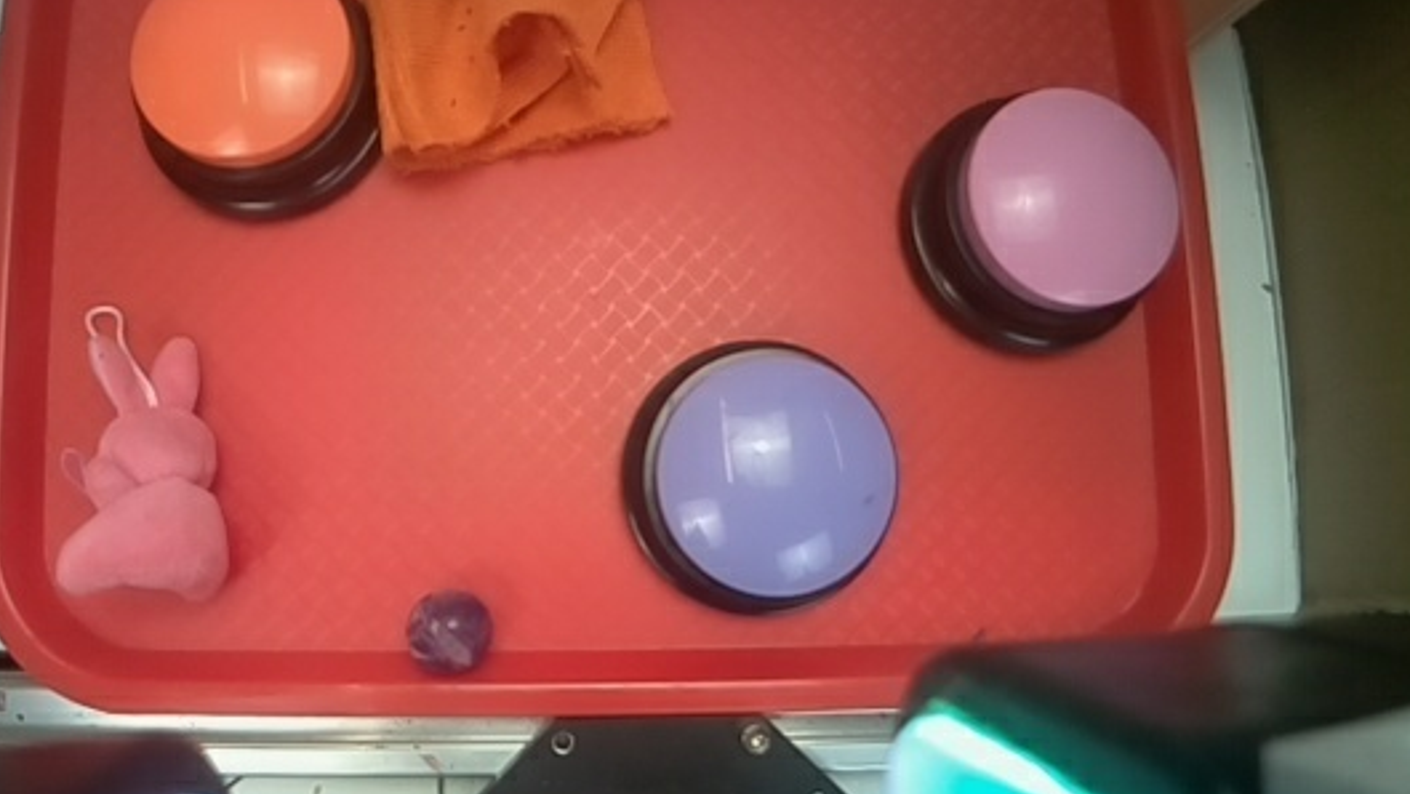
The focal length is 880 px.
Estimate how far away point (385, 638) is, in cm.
28.8
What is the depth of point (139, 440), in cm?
27.3
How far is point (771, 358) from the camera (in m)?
0.27
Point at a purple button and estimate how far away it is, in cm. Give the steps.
Pixel: (768, 459)
Opposite edges: (668, 572), (854, 385)
Size in the image = sqrt((854 - 668)^2 + (572 - 385)^2) = 264 px
Actual size ≈ 7.9 cm
Depth = focal length * actual size / size in the image = 880 * 7.9 / 264 = 26.3 cm
